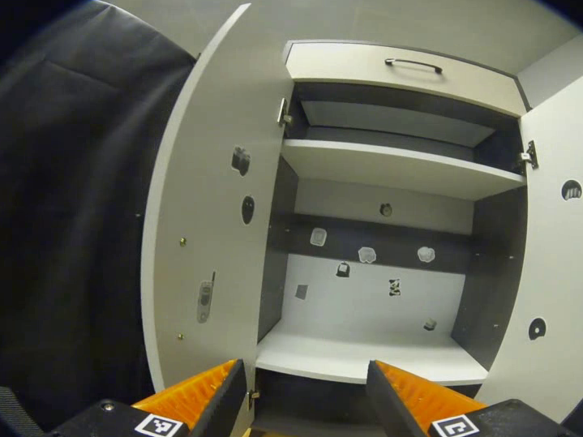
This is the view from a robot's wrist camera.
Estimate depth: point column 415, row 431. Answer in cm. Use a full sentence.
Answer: Point column 415, row 431 has a depth from the camera of 5.3 centimeters.
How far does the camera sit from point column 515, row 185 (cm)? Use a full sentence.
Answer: From where the picture was taken, point column 515, row 185 is about 37.3 centimeters away.
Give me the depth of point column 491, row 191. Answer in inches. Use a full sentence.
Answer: The distance between the lens and point column 491, row 191 is 18.2 inches.
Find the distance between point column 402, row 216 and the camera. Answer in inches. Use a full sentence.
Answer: Point column 402, row 216 lies at roughly 24.9 inches from the camera.
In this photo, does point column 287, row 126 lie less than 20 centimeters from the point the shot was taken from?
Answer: No
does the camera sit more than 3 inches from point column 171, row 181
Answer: Yes
